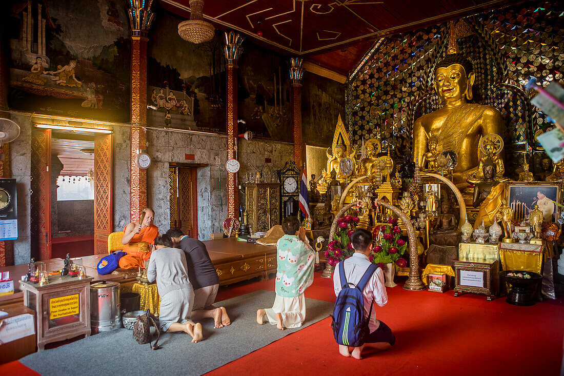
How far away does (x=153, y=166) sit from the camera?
319 inches

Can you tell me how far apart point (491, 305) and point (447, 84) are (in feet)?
21.2

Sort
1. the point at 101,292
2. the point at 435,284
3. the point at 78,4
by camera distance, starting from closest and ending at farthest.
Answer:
the point at 101,292 → the point at 435,284 → the point at 78,4

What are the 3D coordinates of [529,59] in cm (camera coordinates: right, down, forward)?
(599, -310, 928)

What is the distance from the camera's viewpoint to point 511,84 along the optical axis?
9.57m

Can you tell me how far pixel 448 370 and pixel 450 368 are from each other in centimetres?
5

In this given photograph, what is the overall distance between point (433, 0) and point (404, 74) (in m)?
3.24

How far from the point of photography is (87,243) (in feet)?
36.5

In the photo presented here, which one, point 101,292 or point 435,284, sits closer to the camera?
point 101,292

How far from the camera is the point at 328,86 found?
1305 cm

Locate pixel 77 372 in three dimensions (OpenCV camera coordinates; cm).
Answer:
(-170, 153, 319)

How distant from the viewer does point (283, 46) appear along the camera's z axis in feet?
36.1

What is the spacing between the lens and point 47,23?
656cm

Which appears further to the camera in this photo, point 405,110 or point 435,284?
point 405,110

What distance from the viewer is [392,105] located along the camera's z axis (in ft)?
39.1

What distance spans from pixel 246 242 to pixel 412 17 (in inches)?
267

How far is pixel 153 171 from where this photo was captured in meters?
8.08

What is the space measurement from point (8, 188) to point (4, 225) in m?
0.60

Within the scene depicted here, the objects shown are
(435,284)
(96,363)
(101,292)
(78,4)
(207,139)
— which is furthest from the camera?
(207,139)

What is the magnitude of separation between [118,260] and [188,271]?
44.5 inches

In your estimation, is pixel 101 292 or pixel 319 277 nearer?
pixel 101 292

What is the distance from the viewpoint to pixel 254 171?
10.3 m

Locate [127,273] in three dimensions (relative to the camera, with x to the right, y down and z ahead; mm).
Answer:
(-1843, 1015, 4582)
